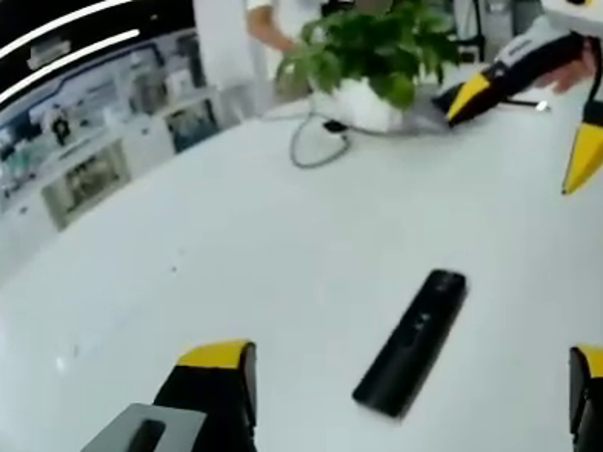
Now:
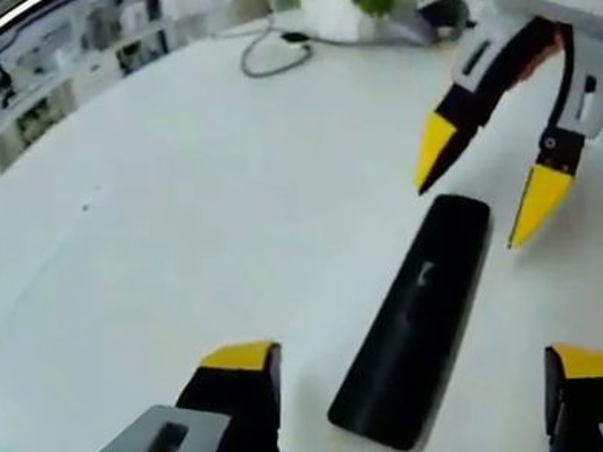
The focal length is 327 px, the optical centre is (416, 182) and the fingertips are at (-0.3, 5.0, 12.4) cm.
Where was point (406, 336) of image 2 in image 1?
[406, 355]
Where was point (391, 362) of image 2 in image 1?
[389, 366]
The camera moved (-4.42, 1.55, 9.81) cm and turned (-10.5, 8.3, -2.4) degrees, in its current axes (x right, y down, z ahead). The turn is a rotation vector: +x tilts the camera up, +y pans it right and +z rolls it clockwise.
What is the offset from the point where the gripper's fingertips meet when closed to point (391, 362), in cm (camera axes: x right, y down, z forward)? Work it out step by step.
In image 1: (389, 366)
Lens distortion: too large to triangulate
Depth ≈ 13.4 cm
Right of the camera ≈ -1.2 cm
Down from the camera ≈ 8.3 cm
Offset = (right, down, depth) - fingertips = (-1.2, 8.3, 13.4) - (-0.3, 5.0, 12.4) = (-0.9, 3.3, 1.0) cm
Between the fingers? no
